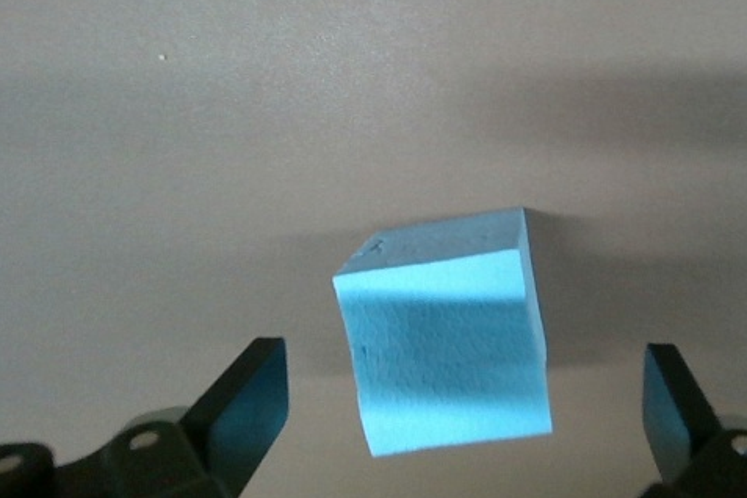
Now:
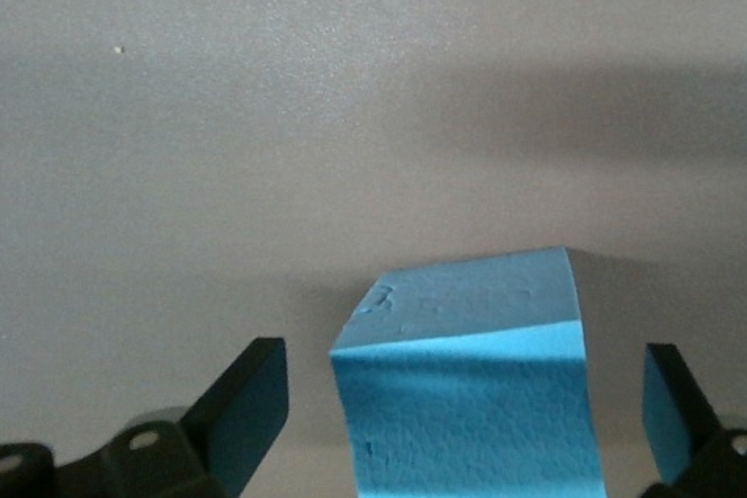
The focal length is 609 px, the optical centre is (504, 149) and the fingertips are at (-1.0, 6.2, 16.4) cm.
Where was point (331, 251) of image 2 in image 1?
[333, 214]
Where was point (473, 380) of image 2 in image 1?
[442, 297]
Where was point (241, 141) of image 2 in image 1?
[261, 128]
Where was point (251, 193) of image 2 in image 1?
[269, 169]
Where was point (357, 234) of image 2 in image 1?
[355, 200]
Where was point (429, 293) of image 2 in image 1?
[411, 241]
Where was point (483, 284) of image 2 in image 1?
[453, 233]
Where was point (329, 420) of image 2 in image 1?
[331, 340]
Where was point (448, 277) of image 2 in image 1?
[427, 231]
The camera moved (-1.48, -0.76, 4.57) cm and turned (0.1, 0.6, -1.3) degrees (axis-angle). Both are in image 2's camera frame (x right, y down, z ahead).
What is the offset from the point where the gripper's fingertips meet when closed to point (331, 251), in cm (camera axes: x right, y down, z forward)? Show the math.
Match in image 1: (333, 214)
Lens distortion: small
Without the rotation = (333, 214) rotated by (-0.1, -0.6, 1.3) degrees = (325, 211)
Shift in y = 211 - 251 = -40 px
Pixels from centre = 211 - 149 = 62 px
Depth = (focal length * move down - pixels from centre * move ahead) / shift = (609 * (-0.76) - 62 * 4.57) / (-40) = (-462.84 - 283.34) / (-40) = -746.18 / (-40) = 18.7 cm
Right of the camera = (x - centre x) * depth / focal length = (331 - 504) * 18.7 / 609 = -5.3 cm
Down from the camera = (y - centre y) * depth / focal length = (251 - 149) * 18.7 / 609 = 3.1 cm
From the fingertips = (right, down, depth) - fingertips = (-5.3, 3.1, 18.7) - (-1.0, 6.2, 16.4) = (-4.3, -3.1, 2.3) cm
Between the fingers? no
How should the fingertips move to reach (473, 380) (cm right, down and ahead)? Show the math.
Match in image 1: (442, 297)
Lens distortion: small
Without the rotation = (442, 297) rotated by (-0.1, -0.6, 1.3) degrees = (432, 297)
Shift in y = 297 - 380 = -83 px
Pixels from centre = 297 - 149 = 148 px
Depth = (focal length * move down - pixels from centre * move ahead) / shift = (609 * (-0.76) - 148 * 4.57) / (-83) = (-462.84 - 676.36) / (-83) = -1139.2 / (-83) = 13.7 cm
Right of the camera = (x - centre x) * depth / focal length = (473 - 504) * 13.7 / 609 = -0.7 cm
Down from the camera = (y - centre y) * depth / focal length = (380 - 149) * 13.7 / 609 = 5.2 cm
From the fingertips = (right, down, depth) - fingertips = (-0.7, 5.2, 13.7) - (-1.0, 6.2, 16.4) = (0.3, -1.0, -2.7) cm
Between the fingers? maybe
